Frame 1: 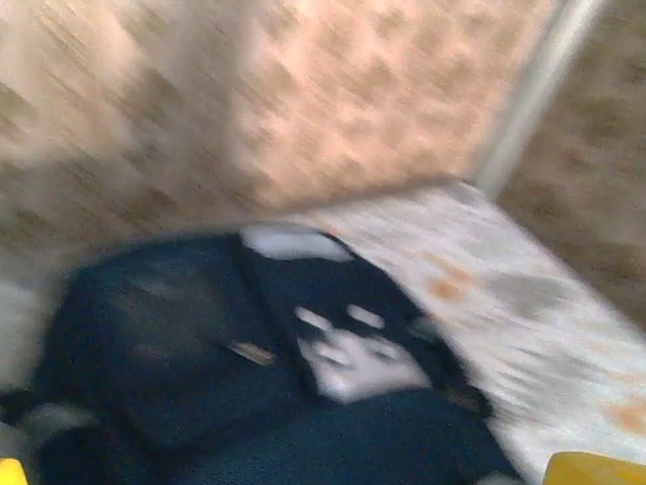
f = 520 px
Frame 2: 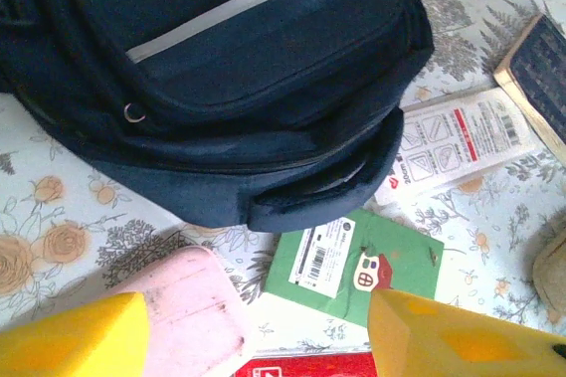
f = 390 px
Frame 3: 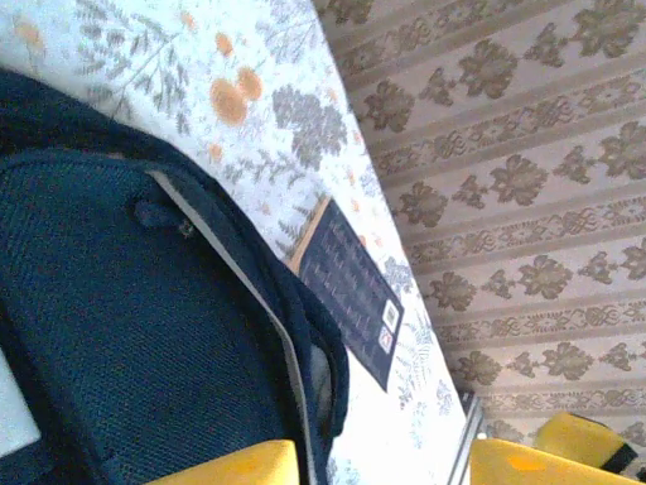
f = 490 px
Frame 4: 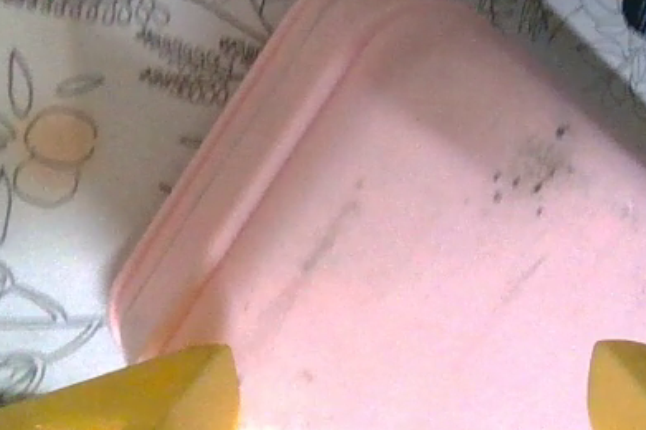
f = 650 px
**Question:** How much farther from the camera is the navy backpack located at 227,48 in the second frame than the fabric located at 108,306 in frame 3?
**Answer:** 48 millimetres.

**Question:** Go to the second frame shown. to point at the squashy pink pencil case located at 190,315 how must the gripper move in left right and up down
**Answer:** Left 42 millimetres and down 127 millimetres.

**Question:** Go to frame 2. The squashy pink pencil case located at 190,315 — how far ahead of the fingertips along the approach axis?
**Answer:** 116 millimetres.

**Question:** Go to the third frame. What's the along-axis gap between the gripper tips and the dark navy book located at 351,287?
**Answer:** 399 millimetres.

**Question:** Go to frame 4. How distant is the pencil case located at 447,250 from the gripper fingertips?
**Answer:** 26 millimetres.

